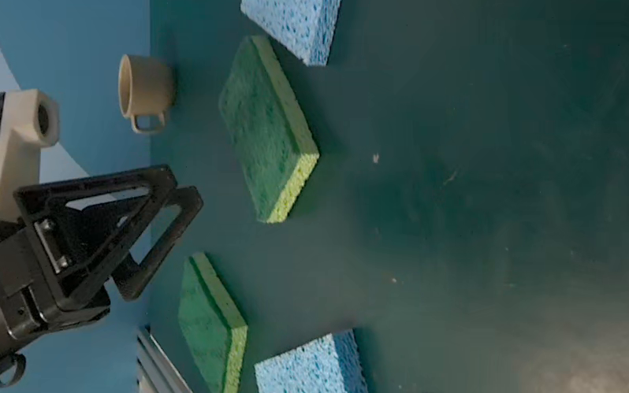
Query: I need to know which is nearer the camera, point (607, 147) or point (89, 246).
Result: point (607, 147)
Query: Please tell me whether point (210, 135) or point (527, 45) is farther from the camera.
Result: point (210, 135)
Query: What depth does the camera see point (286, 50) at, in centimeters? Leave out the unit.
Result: 37.8
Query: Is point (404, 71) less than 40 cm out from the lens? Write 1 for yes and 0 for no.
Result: 1
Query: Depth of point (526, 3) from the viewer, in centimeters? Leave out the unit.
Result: 20.8
